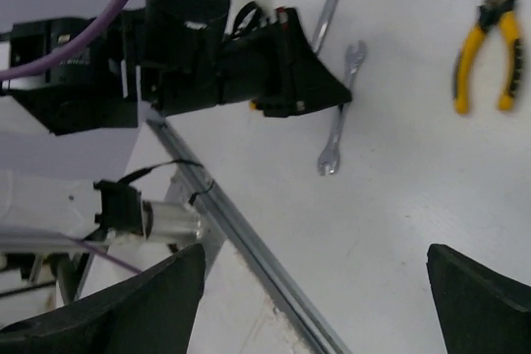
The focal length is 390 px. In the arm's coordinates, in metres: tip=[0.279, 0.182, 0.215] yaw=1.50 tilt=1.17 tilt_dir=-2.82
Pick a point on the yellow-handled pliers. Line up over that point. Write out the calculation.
Yellow-handled pliers: at (499, 7)
Spot straight below the gripper: (504, 255)
Offset right in the picture ≈ 0.021 m
Offset up in the picture ≈ 0.207 m
Picture right, in the arm's axes = (cos(yaw), sin(yaw)) = (cos(1.50), sin(1.50)) = (0.071, 0.997)
Picture up, in the arm's axes = (-sin(yaw), cos(yaw)) = (-0.997, 0.071)
Move = offset right × picture right + offset up × picture up = 0.021 × (0.071, 0.997) + 0.207 × (-0.997, 0.071) = (-0.205, 0.036) m
New position = tip + move = (0.279, 0.182) + (-0.205, 0.036) = (0.074, 0.218) m
Length of the move = √((-0.205)² + 0.036²) = 0.208 m
Lined up already (within 0.02 m)? 0.208 ≥ 0.02, so no
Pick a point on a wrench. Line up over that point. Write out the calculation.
Wrench: at (328, 162)
Spot straight below the gripper: (504, 255)
Offset right in the picture ≈ -0.183 m
Offset up in the picture ≈ 0.110 m
Picture right, in the arm's axes = (cos(yaw), sin(yaw)) = (cos(1.50), sin(1.50)) = (0.071, 0.997)
Picture up, in the arm's axes = (-sin(yaw), cos(yaw)) = (-0.997, 0.071)
Move = offset right × picture right + offset up × picture up = -0.183 × (0.071, 0.997) + 0.110 × (-0.997, 0.071) = (-0.123, -0.175) m
New position = tip + move = (0.279, 0.182) + (-0.123, -0.175) = (0.156, 0.007) m
Length of the move = √((-0.123)² + (-0.175)²) = 0.214 m
Lined up already (within 0.02 m)? 0.214 ≥ 0.02, so no
